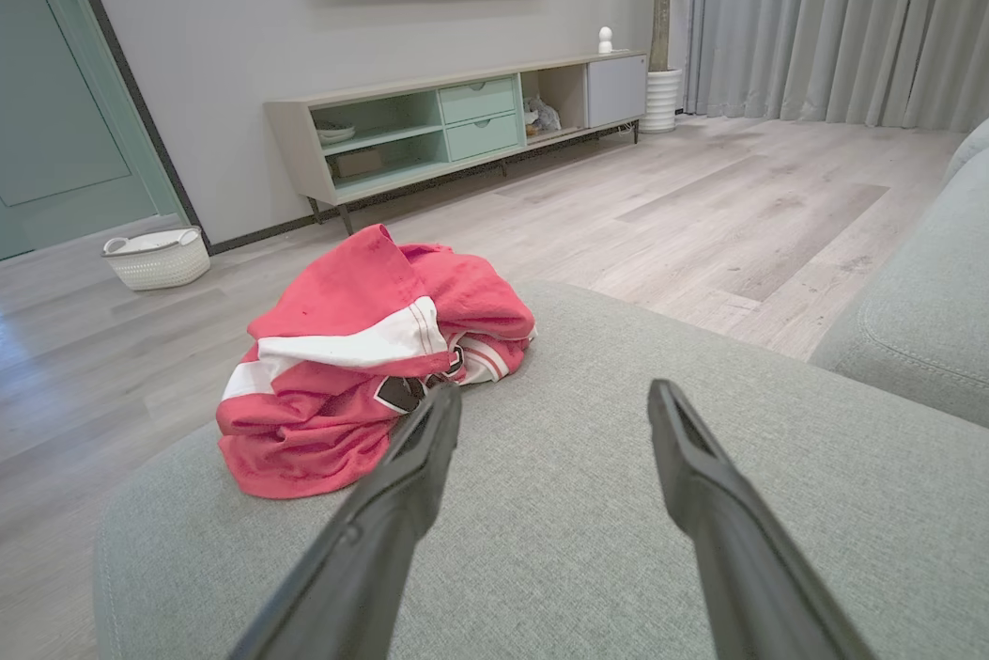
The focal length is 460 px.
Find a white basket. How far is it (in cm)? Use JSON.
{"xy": [158, 258], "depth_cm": 157.9}
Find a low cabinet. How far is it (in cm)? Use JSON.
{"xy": [452, 124], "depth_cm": 201.4}
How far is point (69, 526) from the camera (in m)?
0.79
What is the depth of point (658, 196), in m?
2.01
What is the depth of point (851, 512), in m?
0.25
